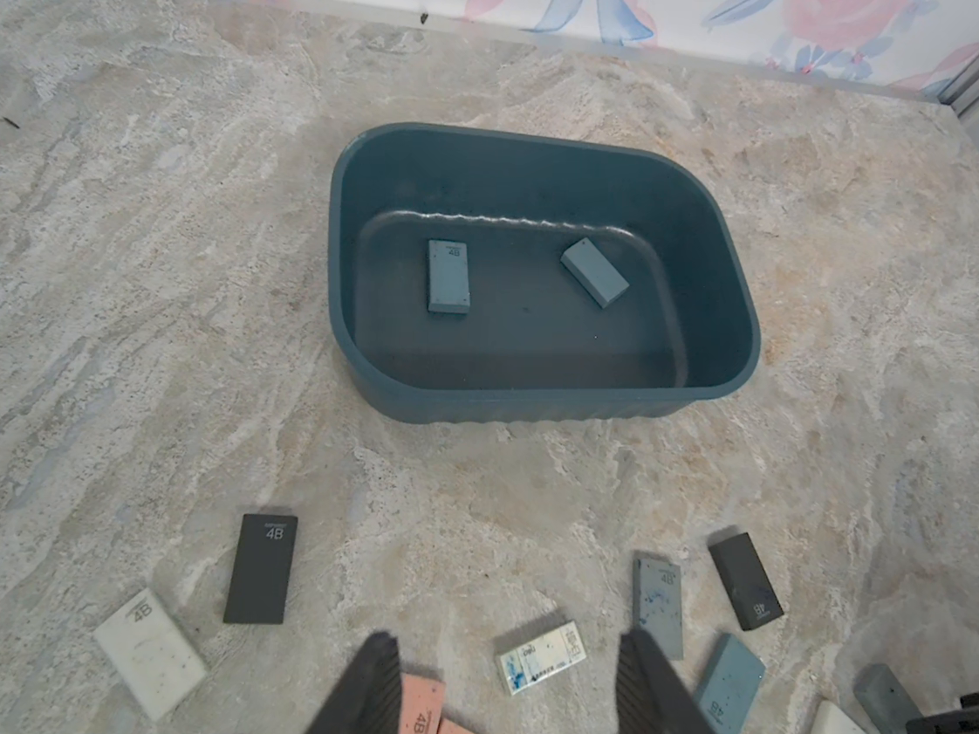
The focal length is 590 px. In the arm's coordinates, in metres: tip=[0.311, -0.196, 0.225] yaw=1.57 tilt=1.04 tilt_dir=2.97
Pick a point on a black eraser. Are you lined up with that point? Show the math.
Black eraser: at (259, 585)
Spot straight below the gripper: (385, 686)
Error right in the picture: about -0.062 m
Error up in the picture: about 0.037 m
Picture right, in the arm's axes = (cos(yaw), sin(yaw)) = (cos(1.57), sin(1.57)) = (0.001, 1.000)
Picture up, in the arm's axes = (-sin(yaw), cos(yaw)) = (-1.000, 0.001)
Move = error right * picture right + error up * picture up = -0.062 * (0.001, 1.000) + 0.037 * (-1.000, 0.001) = (-0.037, -0.062) m
New position = tip + move = (0.311, -0.196) + (-0.037, -0.062) = (0.274, -0.258) m
Distance to move = sqrt((-0.037)^2 + (-0.062)^2) = 0.072 m
Lined up (within 0.02 m)? 0.072 >= 0.02, so no
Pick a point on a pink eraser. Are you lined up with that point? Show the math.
Pink eraser: at (422, 694)
Spot straight below the gripper: (385, 686)
Error right in the picture: about 0.016 m
Error up in the picture: about -0.003 m
Picture right, in the arm's axes = (cos(yaw), sin(yaw)) = (cos(1.57), sin(1.57)) = (0.001, 1.000)
Picture up, in the arm's axes = (-sin(yaw), cos(yaw)) = (-1.000, 0.001)
Move = error right * picture right + error up * picture up = 0.016 * (0.001, 1.000) + (-0.003) * (-1.000, 0.001) = (0.003, 0.016) m
New position = tip + move = (0.311, -0.196) + (0.003, 0.016) = (0.314, -0.180) m
Distance to move = sqrt(0.003^2 + 0.016^2) = 0.016 m
Lined up (within 0.02 m)? 0.016 < 0.02, so yes
